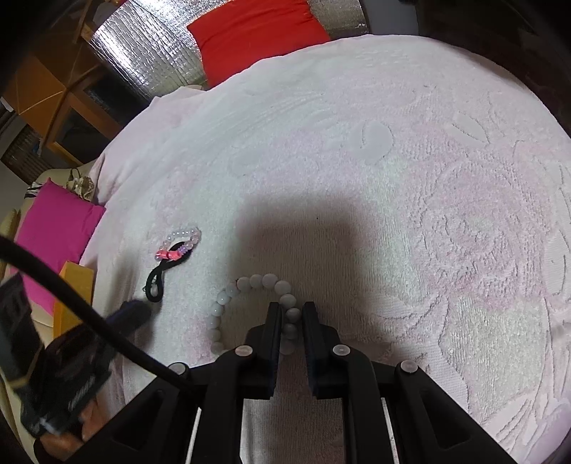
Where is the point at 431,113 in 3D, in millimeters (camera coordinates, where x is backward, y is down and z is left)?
(-145, -131, -136)

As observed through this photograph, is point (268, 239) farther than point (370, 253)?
Yes

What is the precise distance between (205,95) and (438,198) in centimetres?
54.3

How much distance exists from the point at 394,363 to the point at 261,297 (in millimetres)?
90

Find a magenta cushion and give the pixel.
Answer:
[53,232]

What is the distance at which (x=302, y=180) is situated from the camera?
163 millimetres

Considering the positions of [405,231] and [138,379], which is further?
[138,379]

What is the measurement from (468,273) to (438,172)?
0.076m

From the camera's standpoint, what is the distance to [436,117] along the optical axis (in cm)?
14.2

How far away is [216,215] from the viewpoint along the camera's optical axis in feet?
0.612

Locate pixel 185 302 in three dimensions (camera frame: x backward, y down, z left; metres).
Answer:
(-0.163, 0.042, 0.085)

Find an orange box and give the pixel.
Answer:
(81, 282)

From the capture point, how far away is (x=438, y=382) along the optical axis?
8.0cm

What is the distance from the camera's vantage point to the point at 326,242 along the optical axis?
137 mm

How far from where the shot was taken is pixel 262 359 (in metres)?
0.076

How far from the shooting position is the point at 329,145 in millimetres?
169

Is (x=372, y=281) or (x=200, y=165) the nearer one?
(x=372, y=281)

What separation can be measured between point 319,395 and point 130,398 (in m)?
0.239

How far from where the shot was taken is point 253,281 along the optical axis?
0.144 m

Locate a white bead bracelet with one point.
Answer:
[249, 285]
